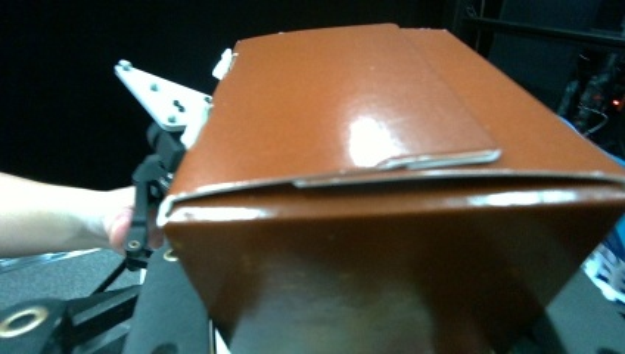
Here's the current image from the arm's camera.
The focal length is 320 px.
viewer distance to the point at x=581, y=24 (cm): 118
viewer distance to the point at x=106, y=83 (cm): 108
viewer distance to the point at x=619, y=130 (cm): 158
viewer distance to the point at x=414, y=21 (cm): 149
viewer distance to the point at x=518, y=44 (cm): 132
